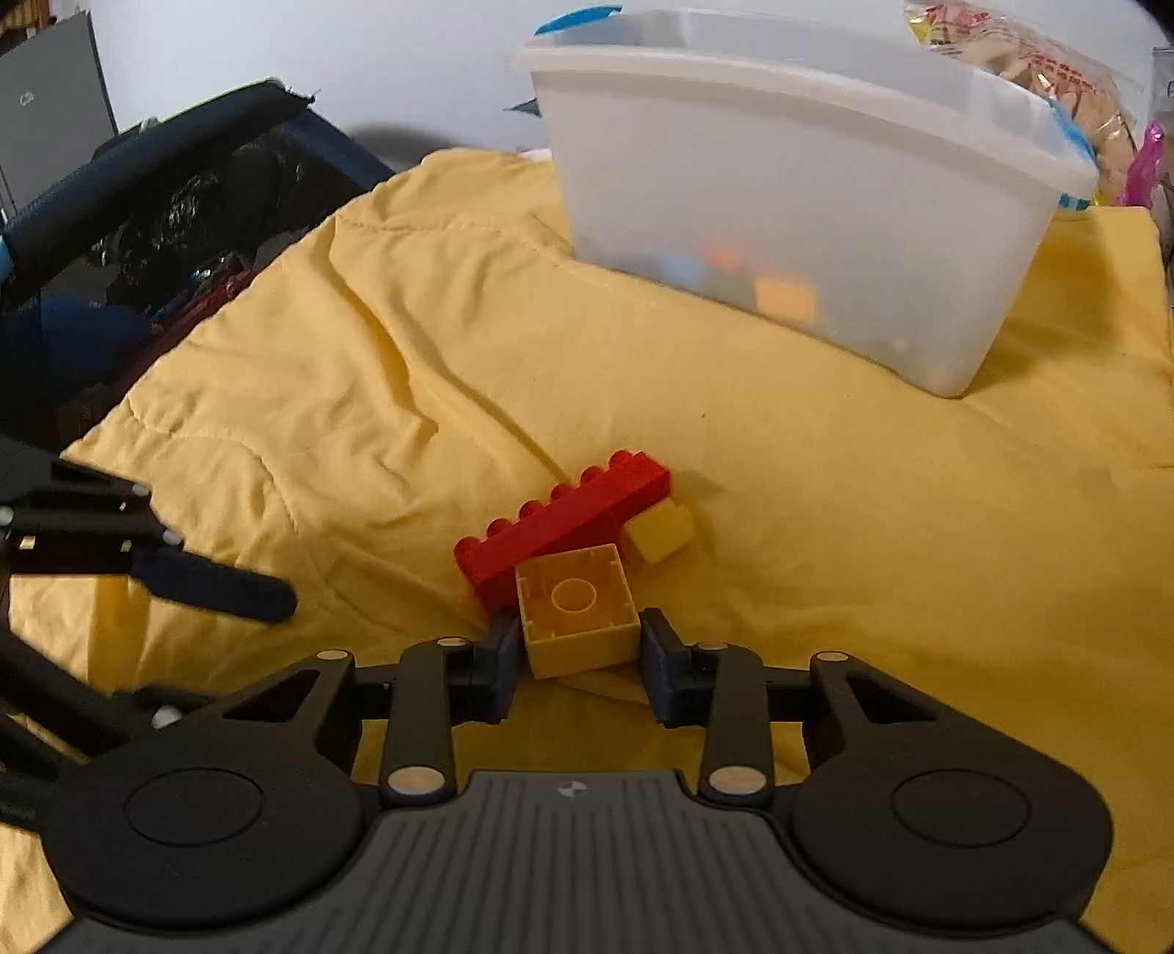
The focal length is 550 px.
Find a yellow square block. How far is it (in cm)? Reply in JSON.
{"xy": [577, 610], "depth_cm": 13.8}
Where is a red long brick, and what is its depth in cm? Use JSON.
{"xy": [566, 514], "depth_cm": 17.3}
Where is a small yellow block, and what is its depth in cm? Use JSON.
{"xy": [661, 533], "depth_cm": 17.7}
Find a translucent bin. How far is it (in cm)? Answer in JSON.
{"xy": [793, 221], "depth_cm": 20.7}
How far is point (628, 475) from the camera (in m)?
0.181
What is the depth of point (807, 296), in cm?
23.6
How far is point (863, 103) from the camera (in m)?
0.135
